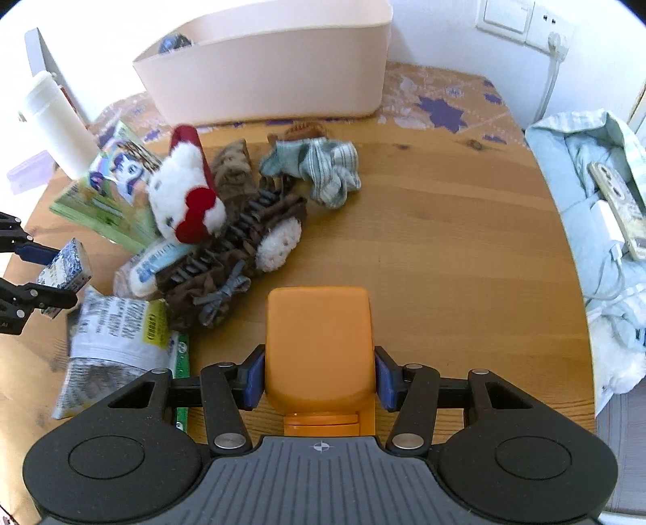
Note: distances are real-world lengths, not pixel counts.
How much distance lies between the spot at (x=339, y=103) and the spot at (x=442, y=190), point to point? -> approximately 13.9 cm
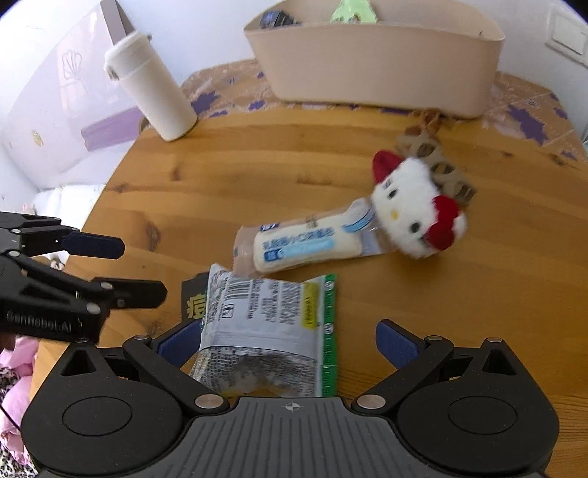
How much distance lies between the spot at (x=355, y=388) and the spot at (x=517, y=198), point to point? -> approximately 23.9 cm
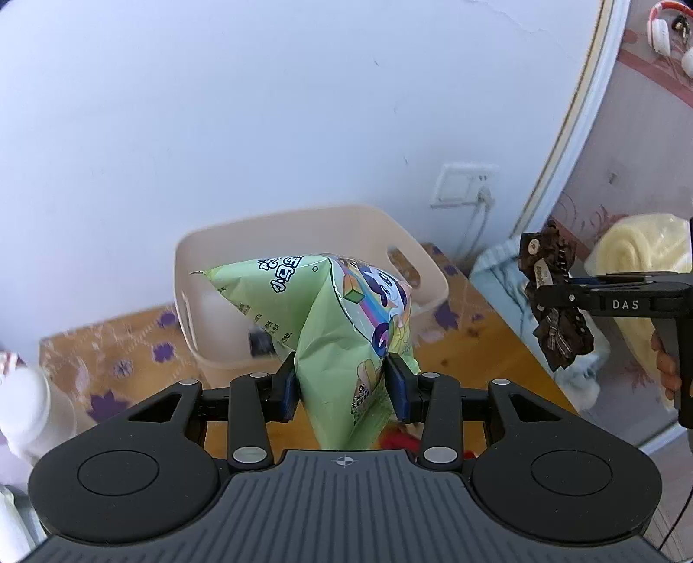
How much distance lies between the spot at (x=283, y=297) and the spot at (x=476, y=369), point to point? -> approximately 37.2 cm
